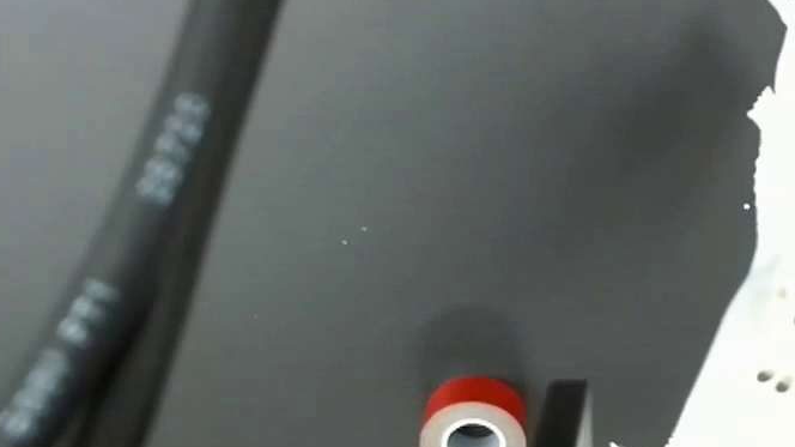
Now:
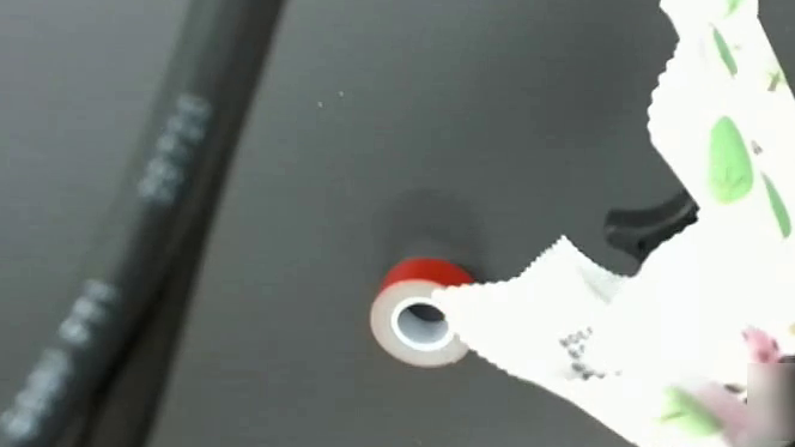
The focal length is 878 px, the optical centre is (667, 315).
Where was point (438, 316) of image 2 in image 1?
[487, 433]
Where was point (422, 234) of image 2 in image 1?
[460, 353]
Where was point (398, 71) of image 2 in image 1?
[421, 200]
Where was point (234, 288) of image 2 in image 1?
[277, 434]
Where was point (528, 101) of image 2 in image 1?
[553, 210]
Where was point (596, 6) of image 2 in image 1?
[611, 110]
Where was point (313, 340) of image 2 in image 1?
out of view
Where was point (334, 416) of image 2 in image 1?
out of view
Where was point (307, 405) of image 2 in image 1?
out of view
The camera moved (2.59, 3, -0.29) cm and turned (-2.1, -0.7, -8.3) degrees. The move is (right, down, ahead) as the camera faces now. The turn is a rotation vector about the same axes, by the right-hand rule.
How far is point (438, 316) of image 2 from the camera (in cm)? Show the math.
In image 1: (487, 433)
Lens distortion: small
Without the rotation = (487, 433) rotated by (2.1, 0.7, 8.3) degrees = (486, 374)
Disparity in y = 374 - 316 = 58 px
Pixels from centre = 374 - 315 = 59 px
Depth = (focal length * move down - pixels from centre * move ahead) / disparity = (878 * 3 - 59 * (-0.29)) / 58 = (2634 - (-17.11)) / 58 = 2651.11 / 58 = 45.7 cm
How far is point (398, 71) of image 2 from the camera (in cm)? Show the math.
In image 1: (421, 200)
Lens distortion: small
Without the rotation = (421, 200) rotated by (2.1, 0.7, 8.3) degrees = (453, 134)
Disparity in y = 134 - 71 = 63 px
Pixels from centre = 134 - 315 = -181 px
Depth = (focal length * move down - pixels from centre * move ahead) / disparity = (878 * 3 - (-181) * (-0.29)) / 63 = (2634 - 52.49) / 63 = 2581.51 / 63 = 41.0 cm
